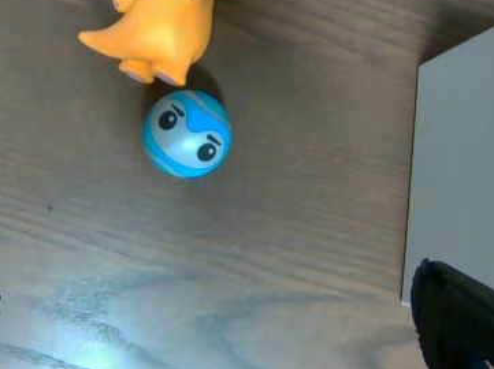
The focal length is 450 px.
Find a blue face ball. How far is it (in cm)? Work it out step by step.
Position in the image: (188, 127)
Endpoints: (144, 133), (231, 133)
Apparent span = 231 - 144 = 87 px
Physical span ≈ 5.6 cm
Depth = focal length * physical span / apparent span = 450 * 5.6 / 87 = 29.0 cm
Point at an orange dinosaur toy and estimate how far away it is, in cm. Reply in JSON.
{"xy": [158, 37], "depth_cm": 28.2}
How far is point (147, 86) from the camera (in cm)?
33.5
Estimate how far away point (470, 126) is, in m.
0.28
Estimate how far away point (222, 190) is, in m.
0.33
